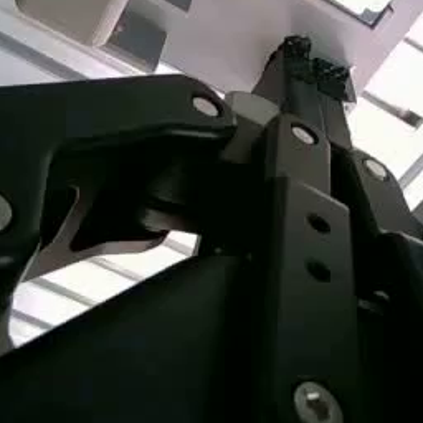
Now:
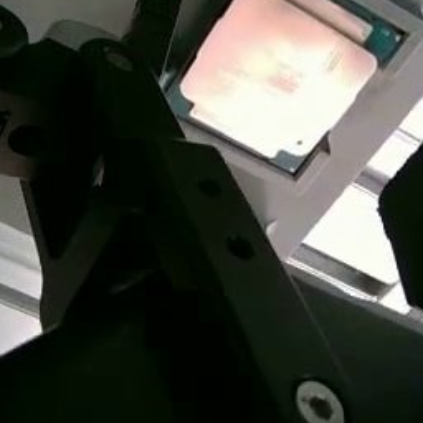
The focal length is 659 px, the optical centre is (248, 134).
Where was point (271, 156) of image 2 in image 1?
[359, 13]
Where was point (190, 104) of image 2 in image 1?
out of view
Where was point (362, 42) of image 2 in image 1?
out of view
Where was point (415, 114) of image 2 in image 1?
out of view
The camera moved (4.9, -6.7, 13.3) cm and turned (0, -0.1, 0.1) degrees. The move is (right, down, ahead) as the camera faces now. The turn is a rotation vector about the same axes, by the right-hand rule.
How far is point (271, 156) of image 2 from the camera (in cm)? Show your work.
Same point in image 1: (359, 13)
Lens distortion: small
With the camera's turn undone = (359, 13) rotated by (0, 0.1, -0.1) degrees = (360, 13)
Shift in y = 13 - 156 = -143 px
Pixels from centre = 13 - 134 = -121 px
Depth = (focal length * move down - pixels from centre * move ahead) / shift = (659 * (-6.7) - (-121) * 13.3) / (-143) = (-4415.3 - (-1609.3)) / (-143) = -2806 / (-143) = 19.6 cm
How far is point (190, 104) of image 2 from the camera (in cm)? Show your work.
Same point in image 1: out of view, so can't triangulate
Depth by eye: about 18.5 cm
